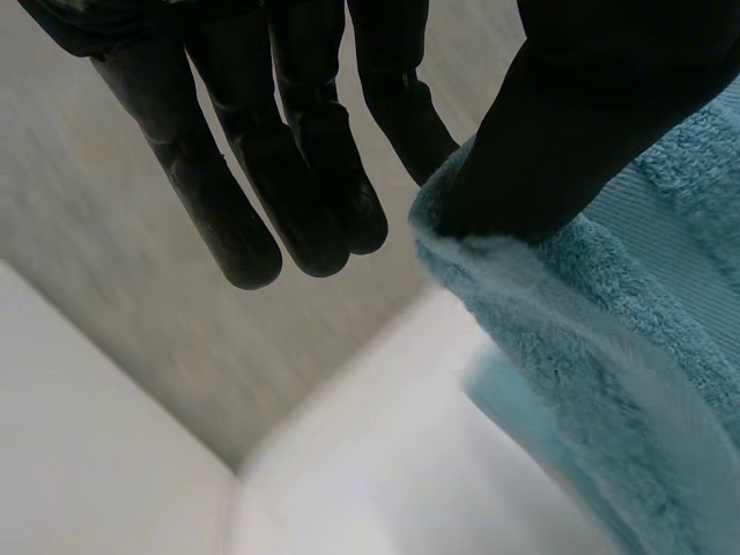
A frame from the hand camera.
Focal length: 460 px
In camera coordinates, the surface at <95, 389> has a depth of 19.3 inches.
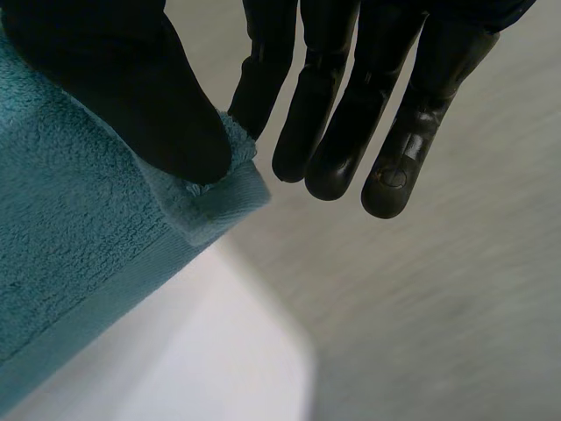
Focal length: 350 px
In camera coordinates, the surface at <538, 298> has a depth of 21.8 inches.
